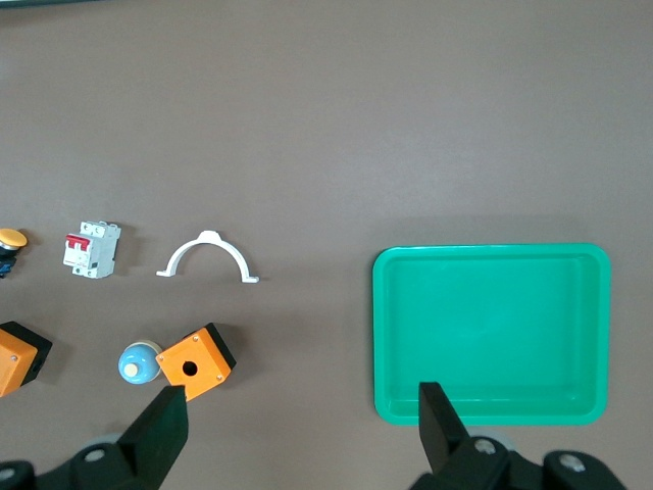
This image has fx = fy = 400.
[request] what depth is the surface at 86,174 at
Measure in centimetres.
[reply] 59.9cm
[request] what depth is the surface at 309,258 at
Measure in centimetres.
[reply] 59.2cm
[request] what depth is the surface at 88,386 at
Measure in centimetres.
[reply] 62.4cm
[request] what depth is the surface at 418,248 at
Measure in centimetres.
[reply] 56.0cm
